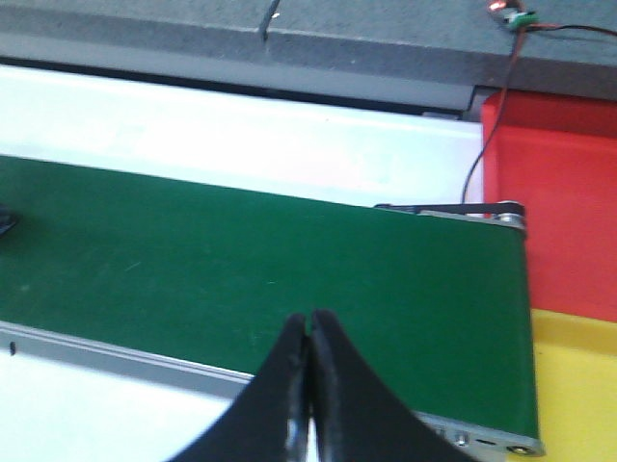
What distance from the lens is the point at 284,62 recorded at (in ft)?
1.675

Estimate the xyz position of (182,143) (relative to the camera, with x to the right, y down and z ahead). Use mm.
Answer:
(-136, -85, 528)

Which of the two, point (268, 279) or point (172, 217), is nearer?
point (268, 279)

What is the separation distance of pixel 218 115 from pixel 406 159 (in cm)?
22.1

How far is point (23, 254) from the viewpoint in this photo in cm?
36.6

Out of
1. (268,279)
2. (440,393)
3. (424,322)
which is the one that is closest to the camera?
(440,393)

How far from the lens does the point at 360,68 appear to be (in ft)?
1.628

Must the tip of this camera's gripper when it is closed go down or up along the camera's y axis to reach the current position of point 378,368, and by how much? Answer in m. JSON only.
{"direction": "down", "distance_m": 0.063}

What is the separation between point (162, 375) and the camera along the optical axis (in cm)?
37.8

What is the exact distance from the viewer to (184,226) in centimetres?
37.5

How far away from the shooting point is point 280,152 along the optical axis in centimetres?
51.4

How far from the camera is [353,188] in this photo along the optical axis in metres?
0.479

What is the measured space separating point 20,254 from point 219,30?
28.6 cm

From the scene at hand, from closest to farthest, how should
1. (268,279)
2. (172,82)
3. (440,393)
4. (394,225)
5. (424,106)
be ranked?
(440,393) < (268,279) < (394,225) < (424,106) < (172,82)

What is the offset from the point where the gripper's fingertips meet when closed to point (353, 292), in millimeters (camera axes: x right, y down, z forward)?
(31, 19, 219)

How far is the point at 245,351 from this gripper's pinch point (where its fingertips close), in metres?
0.209

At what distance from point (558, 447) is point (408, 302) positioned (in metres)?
0.147

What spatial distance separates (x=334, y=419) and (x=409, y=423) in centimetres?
1.1

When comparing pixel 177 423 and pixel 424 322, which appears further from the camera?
pixel 177 423

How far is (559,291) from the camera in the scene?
40.0 centimetres

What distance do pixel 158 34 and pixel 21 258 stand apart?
0.282m

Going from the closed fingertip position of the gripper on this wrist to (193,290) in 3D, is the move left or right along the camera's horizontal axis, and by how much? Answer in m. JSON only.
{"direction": "left", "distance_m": 0.084}

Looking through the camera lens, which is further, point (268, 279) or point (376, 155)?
point (376, 155)

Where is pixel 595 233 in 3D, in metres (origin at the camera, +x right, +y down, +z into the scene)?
(0.263, 0.012, 0.435)

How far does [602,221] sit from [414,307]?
23.8 cm

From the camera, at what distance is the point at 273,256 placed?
0.355 m

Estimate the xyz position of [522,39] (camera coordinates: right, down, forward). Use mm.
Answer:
(206, -172, 456)
